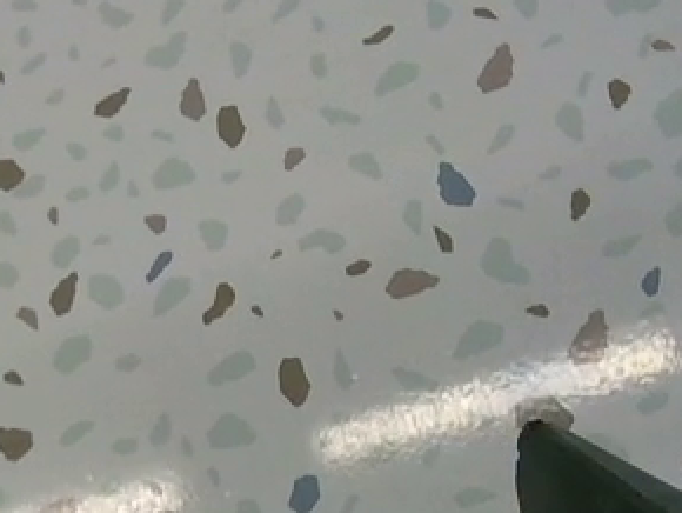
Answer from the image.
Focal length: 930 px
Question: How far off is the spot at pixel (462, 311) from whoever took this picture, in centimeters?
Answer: 37.0 centimeters

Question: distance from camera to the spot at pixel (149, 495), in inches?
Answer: 14.6 inches

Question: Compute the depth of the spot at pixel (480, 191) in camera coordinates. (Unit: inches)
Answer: 15.1 inches

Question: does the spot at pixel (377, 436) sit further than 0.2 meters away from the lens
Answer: yes

